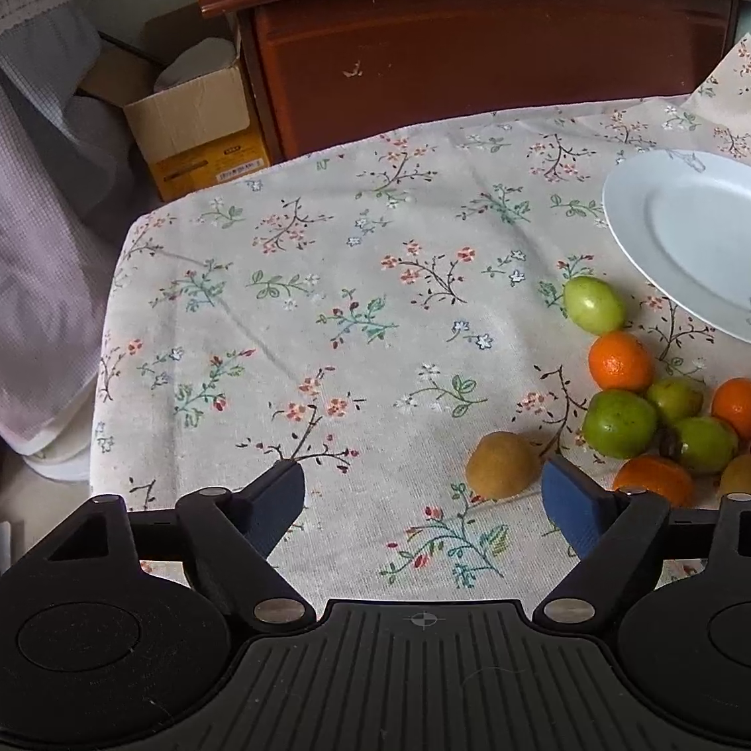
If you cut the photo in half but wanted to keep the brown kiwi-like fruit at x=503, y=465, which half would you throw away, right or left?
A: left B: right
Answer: A
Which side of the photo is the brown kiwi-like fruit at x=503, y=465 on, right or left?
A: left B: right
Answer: B
